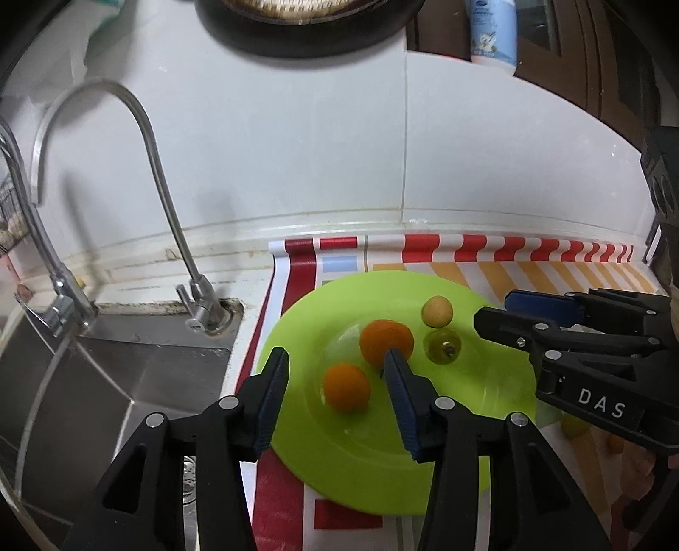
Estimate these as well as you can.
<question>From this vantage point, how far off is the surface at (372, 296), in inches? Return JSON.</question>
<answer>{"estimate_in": 9.8}</answer>
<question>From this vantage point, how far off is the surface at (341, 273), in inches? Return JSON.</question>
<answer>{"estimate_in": 11.8}</answer>
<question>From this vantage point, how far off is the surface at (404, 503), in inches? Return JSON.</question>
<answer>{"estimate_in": 4.2}</answer>
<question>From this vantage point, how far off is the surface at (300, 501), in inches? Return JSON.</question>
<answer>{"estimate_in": 4.8}</answer>
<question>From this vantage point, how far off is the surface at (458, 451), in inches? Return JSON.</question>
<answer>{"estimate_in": 2.2}</answer>
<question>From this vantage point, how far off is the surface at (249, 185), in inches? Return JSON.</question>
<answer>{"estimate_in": 10.5}</answer>
